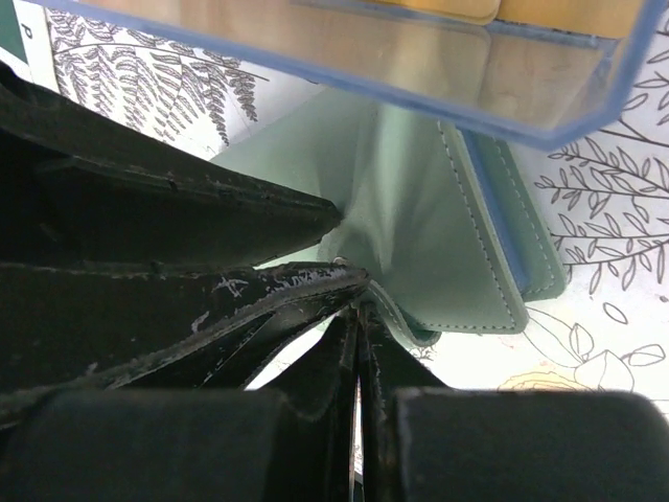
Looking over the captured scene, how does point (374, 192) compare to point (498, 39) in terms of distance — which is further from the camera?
point (374, 192)

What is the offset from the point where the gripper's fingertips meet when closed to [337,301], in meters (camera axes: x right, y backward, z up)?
(-0.008, 0.029, 0.007)

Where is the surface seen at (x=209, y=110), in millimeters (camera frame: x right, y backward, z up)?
(-45, -167, 51)

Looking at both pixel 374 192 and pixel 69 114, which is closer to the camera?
pixel 69 114

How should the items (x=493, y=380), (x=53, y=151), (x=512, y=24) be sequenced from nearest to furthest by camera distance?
(x=53, y=151)
(x=512, y=24)
(x=493, y=380)

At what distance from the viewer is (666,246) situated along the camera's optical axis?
0.099 meters

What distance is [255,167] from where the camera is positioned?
0.147 meters

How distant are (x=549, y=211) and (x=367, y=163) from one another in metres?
0.049

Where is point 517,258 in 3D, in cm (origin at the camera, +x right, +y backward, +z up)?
(5.0, -11.9, -0.2)

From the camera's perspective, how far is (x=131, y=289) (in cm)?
6.8

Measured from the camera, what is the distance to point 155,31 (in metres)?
0.164

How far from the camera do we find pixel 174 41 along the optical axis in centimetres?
16.0

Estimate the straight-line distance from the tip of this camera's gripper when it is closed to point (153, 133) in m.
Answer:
0.117

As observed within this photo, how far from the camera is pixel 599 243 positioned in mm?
108

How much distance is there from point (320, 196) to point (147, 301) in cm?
7.4

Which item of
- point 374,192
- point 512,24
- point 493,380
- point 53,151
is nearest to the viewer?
point 53,151

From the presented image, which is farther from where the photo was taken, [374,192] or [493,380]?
[493,380]

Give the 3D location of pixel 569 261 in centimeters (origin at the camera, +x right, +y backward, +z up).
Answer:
(6.2, -11.5, -0.3)

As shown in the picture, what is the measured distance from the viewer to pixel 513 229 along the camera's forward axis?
0.116m

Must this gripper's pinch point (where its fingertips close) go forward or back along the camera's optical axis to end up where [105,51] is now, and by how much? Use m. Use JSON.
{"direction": "forward", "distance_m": 0.036}

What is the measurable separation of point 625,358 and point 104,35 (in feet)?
0.699

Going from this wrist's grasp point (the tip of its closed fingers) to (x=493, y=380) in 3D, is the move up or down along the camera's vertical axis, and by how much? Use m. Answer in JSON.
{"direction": "down", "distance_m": 0.024}

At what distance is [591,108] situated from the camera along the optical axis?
0.304ft

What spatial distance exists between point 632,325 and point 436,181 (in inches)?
2.52

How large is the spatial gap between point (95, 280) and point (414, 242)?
8.1 centimetres

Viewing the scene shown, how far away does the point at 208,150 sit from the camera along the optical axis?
17.8 centimetres

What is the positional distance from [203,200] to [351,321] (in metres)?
0.052
